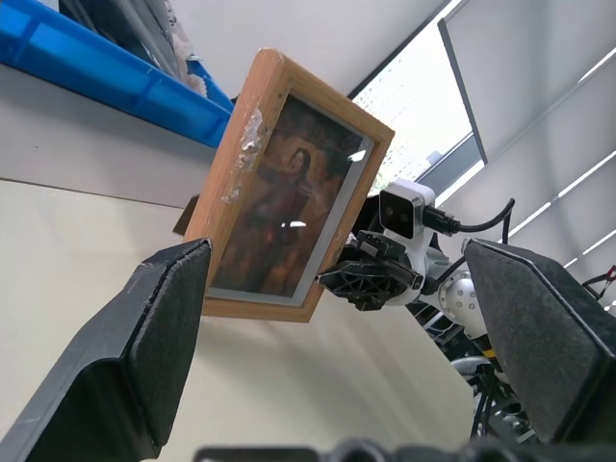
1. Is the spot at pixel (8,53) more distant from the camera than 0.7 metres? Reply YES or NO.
NO
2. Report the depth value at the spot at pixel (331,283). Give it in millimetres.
332
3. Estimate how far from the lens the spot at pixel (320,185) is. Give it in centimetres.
31
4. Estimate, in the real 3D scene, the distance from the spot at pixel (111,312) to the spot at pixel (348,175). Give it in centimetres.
27
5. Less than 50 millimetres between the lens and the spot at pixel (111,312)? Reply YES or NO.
NO
